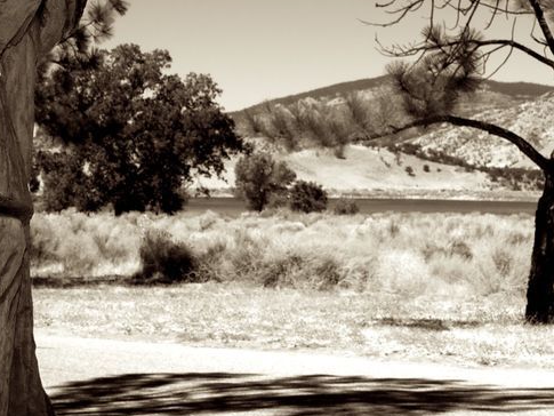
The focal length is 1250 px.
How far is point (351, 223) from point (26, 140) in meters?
25.4

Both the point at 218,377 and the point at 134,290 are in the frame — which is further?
the point at 134,290

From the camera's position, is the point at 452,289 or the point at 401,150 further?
the point at 452,289

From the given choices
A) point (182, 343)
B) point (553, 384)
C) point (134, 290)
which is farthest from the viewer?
point (134, 290)

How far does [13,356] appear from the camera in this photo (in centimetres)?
283

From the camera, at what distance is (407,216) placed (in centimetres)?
3226

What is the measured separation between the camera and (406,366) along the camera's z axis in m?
10.3

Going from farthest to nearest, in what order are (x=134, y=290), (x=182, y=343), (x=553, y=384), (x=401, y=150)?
(x=134, y=290) > (x=401, y=150) > (x=182, y=343) > (x=553, y=384)

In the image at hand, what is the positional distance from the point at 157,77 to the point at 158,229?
16.3 m

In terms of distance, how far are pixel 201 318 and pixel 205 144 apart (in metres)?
24.7

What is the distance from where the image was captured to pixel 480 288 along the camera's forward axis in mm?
18843

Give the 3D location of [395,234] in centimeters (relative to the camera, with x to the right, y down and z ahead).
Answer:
(222, 50, 2338)

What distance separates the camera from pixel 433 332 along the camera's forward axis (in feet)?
41.6

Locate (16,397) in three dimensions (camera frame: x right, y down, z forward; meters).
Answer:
(-0.58, 0.42, 2.89)

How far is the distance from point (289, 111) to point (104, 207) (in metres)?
27.0

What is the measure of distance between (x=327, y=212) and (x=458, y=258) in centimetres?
2209

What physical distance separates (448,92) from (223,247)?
8.72 metres

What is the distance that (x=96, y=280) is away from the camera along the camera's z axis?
835 inches

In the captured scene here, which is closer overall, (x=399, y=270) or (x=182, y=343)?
(x=182, y=343)

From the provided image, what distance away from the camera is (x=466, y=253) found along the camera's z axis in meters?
20.8

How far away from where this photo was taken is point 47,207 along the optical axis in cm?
4216

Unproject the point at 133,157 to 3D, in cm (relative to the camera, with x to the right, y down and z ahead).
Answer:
(-441, -158, 3897)

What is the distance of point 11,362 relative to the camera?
283 centimetres
